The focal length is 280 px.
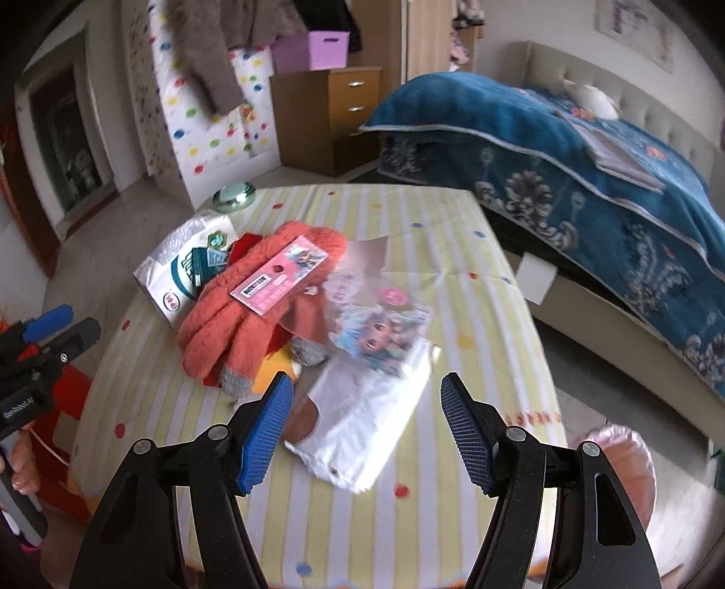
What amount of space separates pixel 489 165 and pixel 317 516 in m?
0.53

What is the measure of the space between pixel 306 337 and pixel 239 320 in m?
0.05

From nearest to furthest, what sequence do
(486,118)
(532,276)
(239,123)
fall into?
(486,118) → (532,276) → (239,123)

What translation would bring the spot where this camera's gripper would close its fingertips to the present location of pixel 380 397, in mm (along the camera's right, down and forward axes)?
(8, 21, 45)

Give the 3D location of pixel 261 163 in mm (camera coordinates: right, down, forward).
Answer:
(-586, -812, 1342)

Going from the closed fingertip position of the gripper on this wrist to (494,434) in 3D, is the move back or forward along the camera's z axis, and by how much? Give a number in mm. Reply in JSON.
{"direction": "back", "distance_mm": 55}

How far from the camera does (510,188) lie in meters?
0.42

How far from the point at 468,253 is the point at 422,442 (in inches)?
8.10

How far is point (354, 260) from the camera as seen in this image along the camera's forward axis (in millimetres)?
269

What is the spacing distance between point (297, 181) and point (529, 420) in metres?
1.43

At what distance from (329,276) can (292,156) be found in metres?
1.46

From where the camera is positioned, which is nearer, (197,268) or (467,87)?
(197,268)

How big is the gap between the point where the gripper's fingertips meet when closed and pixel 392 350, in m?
0.06

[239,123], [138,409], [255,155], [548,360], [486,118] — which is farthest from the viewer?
[255,155]

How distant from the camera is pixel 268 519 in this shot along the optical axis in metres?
0.13

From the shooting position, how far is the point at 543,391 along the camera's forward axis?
18.8 centimetres

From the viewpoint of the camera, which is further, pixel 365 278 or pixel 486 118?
pixel 486 118

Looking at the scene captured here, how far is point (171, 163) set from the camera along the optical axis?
40.23 inches

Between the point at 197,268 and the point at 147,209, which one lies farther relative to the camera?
the point at 147,209

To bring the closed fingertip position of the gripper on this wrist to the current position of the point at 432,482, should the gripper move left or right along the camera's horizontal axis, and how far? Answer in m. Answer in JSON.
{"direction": "right", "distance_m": 0.040}

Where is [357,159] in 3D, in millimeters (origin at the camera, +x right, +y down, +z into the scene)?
(-47, -801, 1357)

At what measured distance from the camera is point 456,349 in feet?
0.69

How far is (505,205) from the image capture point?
0.45m

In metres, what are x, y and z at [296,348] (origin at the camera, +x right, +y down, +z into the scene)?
(-0.049, 0.028, 0.190)

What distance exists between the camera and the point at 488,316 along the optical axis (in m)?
0.23

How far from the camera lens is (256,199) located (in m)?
0.37

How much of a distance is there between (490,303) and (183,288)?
0.28 meters
